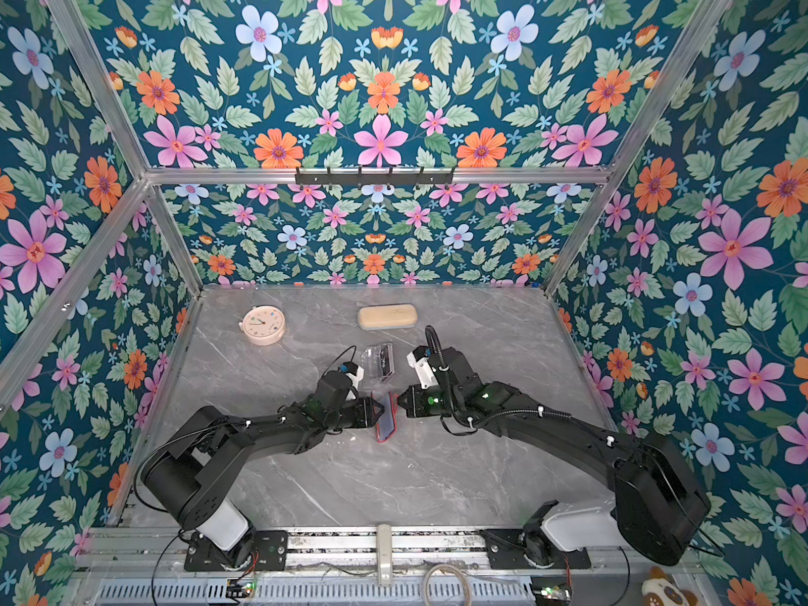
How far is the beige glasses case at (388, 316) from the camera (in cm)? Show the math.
Physical size: about 17.7 cm
Edge pixels: (358, 317), (417, 315)
Size in the image = sqrt((417 - 358)^2 + (317 - 315)^2) = 59 px
Focal length: about 370 px
Distance = focal length * physical size / size in the image = 370 * 17.7 / 59 = 111.0 cm
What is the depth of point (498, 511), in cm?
80.8
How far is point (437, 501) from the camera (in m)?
0.823
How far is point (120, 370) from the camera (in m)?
0.908
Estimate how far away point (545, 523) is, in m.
0.637
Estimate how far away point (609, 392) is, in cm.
99.8
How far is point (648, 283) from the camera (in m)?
0.863
